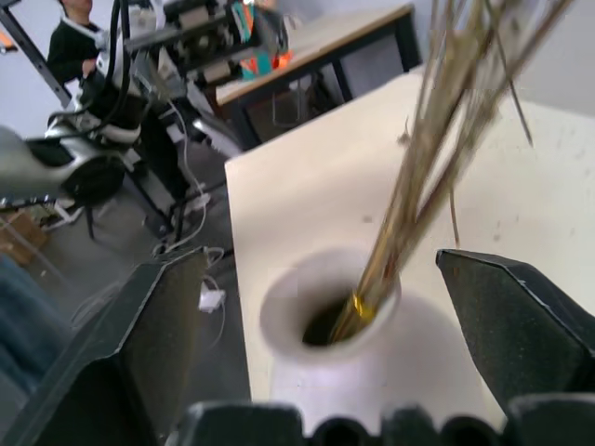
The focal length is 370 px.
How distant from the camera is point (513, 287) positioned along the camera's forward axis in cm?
7.2

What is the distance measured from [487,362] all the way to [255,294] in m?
0.29

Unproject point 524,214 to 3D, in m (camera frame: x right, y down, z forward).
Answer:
(0.196, -0.007, 0.308)

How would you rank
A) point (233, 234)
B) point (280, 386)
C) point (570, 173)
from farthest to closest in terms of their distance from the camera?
point (233, 234)
point (570, 173)
point (280, 386)

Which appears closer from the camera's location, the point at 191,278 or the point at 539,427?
the point at 539,427

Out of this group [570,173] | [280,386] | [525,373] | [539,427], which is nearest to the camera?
[539,427]

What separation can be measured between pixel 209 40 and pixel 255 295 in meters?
0.23

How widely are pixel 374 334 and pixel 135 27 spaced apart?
0.874 feet

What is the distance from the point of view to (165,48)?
0.795ft

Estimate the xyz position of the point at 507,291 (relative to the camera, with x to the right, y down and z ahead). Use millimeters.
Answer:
(44, 14, 74)

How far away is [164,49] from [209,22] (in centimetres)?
3.5

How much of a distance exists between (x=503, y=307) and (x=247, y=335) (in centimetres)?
25.6

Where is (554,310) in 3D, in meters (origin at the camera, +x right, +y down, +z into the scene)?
(0.046, 0.016, 0.064)

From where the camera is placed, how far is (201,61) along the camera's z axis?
0.833ft

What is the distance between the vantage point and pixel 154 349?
2.69 inches

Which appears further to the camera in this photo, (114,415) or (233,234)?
(233,234)

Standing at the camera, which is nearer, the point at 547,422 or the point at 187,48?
the point at 547,422

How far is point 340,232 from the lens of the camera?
38.8 cm

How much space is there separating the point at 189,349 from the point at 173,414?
0.047ft

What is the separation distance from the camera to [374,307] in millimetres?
133

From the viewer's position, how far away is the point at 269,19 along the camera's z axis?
0.25 metres

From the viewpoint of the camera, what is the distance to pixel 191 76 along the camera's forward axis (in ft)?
0.84

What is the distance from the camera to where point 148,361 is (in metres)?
0.07
